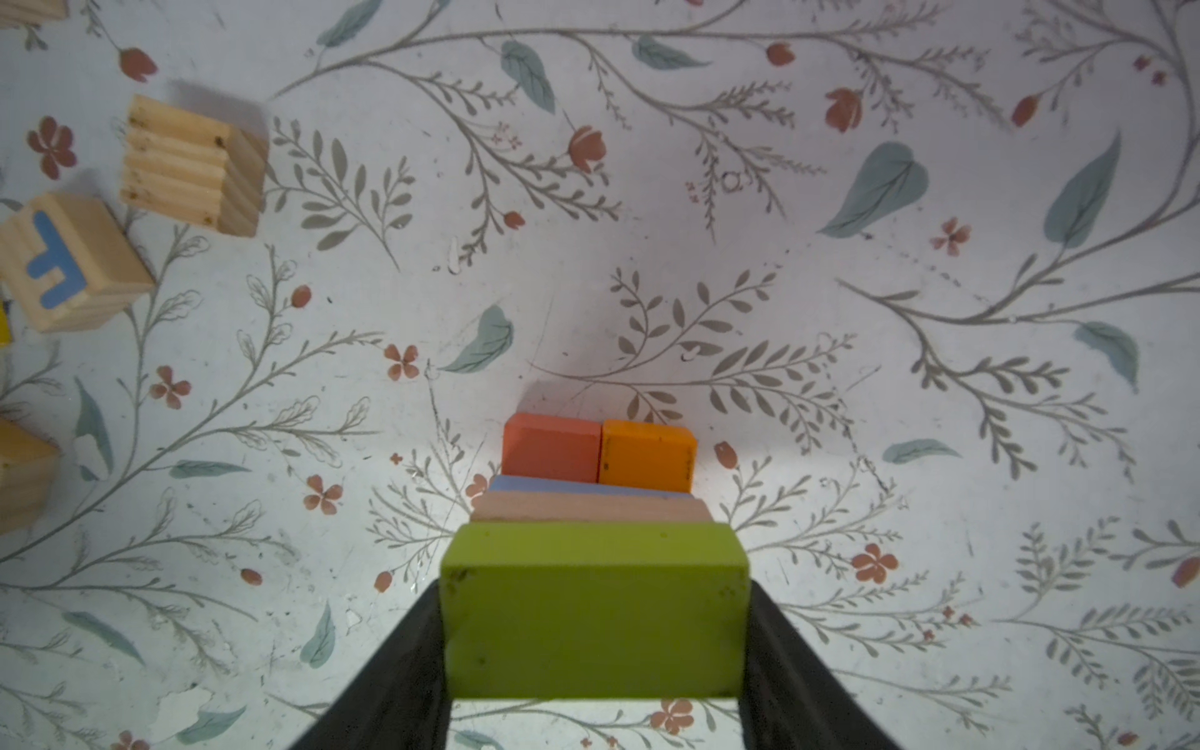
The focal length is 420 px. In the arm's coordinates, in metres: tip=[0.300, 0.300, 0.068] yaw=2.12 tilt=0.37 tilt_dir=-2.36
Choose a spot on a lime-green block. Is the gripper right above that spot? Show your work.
Lime-green block: pixel (592, 636)
Where the gripper would land: (591, 605)
Offset right in the image ≈ 0.002 m
Offset up in the image ≈ 0.003 m
Image right, in the arm's axes = (cos(yaw), sin(yaw)) = (cos(2.12), sin(2.12)) = (-0.522, 0.853)
Image up, in the arm's axes = (-sin(yaw), cos(yaw)) = (-0.853, -0.522)
Move = offset right * image right + offset up * image up = 0.002 * (-0.522, 0.853) + 0.003 * (-0.853, -0.522) = (-0.004, 0.000) m
Goal = tip + move = (0.300, 0.300) + (-0.004, 0.000) = (0.296, 0.300) m
Length of the move = sqrt((-0.004)^2 + 0.000^2) = 0.004 m
Lined up (within 0.02 m)? 0.004 < 0.02, so yes
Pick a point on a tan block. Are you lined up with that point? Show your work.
Tan block: pixel (585, 508)
Where the gripper would land: (591, 605)
Offset right in the image ≈ -0.002 m
Offset up in the image ≈ 0.015 m
Image right, in the arm's axes = (cos(yaw), sin(yaw)) = (cos(2.12), sin(2.12)) = (-0.522, 0.853)
Image up, in the arm's axes = (-sin(yaw), cos(yaw)) = (-0.853, -0.522)
Move = offset right * image right + offset up * image up = -0.002 * (-0.522, 0.853) + 0.015 * (-0.853, -0.522) = (-0.012, -0.010) m
Goal = tip + move = (0.300, 0.300) + (-0.012, -0.010) = (0.288, 0.290) m
Length of the move = sqrt((-0.012)^2 + (-0.010)^2) = 0.016 m
Lined up (within 0.02 m)? 0.016 < 0.02, so yes
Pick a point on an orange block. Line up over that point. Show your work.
Orange block: pixel (645, 455)
Where the gripper would land: (591, 605)
Offset right in the image ≈ 0.014 m
Offset up in the image ≈ 0.022 m
Image right, in the arm's axes = (cos(yaw), sin(yaw)) = (cos(2.12), sin(2.12)) = (-0.522, 0.853)
Image up, in the arm's axes = (-sin(yaw), cos(yaw)) = (-0.853, -0.522)
Move = offset right * image right + offset up * image up = 0.014 * (-0.522, 0.853) + 0.022 * (-0.853, -0.522) = (-0.026, 0.000) m
Goal = tip + move = (0.300, 0.300) + (-0.026, 0.000) = (0.274, 0.300) m
Length of the move = sqrt((-0.026)^2 + 0.000^2) = 0.026 m
Lined up to begin with (within 0.02 m)? 0.026 >= 0.02, so no
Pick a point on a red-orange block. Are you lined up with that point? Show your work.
Red-orange block: pixel (550, 447)
Where the gripper would land: (591, 605)
Offset right in the image ≈ -0.015 m
Offset up in the image ≈ 0.024 m
Image right, in the arm's axes = (cos(yaw), sin(yaw)) = (cos(2.12), sin(2.12)) = (-0.522, 0.853)
Image up, in the arm's axes = (-sin(yaw), cos(yaw)) = (-0.853, -0.522)
Move = offset right * image right + offset up * image up = -0.015 * (-0.522, 0.853) + 0.024 * (-0.853, -0.522) = (-0.013, -0.025) m
Goal = tip + move = (0.300, 0.300) + (-0.013, -0.025) = (0.287, 0.275) m
Length of the move = sqrt((-0.013)^2 + (-0.025)^2) = 0.028 m
Lined up (within 0.02 m)? 0.028 >= 0.02, so no
